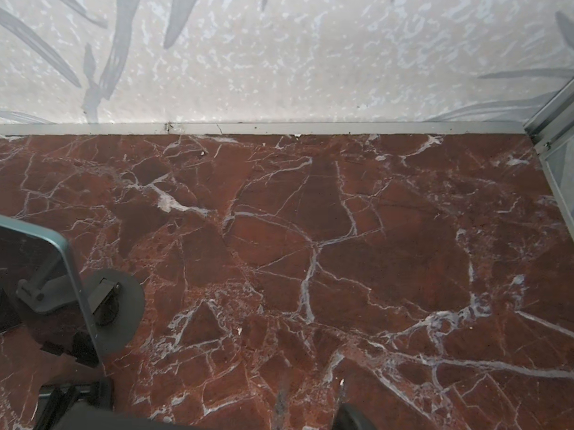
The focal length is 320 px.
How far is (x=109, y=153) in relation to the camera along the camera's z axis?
38.7 cm

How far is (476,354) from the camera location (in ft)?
1.10

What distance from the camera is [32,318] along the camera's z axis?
0.21m

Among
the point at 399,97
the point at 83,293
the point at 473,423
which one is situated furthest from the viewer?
the point at 399,97

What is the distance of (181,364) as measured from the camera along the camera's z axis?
0.940 ft

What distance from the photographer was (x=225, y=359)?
0.29m

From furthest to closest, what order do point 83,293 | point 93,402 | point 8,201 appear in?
1. point 8,201
2. point 93,402
3. point 83,293

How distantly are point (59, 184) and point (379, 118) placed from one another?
1.435 ft

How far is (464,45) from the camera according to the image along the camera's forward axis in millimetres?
413

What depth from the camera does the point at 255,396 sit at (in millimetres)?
286

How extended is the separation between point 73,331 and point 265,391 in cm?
17.7

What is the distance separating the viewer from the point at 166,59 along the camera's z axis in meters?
0.37

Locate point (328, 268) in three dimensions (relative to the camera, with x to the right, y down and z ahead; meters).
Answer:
(0.040, 0.055, 0.355)

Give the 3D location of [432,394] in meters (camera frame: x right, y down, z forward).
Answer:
(0.124, 0.151, 0.314)

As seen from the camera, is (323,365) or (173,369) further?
(323,365)

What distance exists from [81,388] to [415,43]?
18.64 inches

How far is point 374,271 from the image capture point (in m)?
0.36

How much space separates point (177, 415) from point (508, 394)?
294mm

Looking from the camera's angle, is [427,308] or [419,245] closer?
[427,308]

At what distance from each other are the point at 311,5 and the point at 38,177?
1.227ft

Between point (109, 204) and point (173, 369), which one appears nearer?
point (173, 369)

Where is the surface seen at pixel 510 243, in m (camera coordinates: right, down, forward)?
(0.224, 0.031, 0.398)

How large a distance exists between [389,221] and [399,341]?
0.400 ft
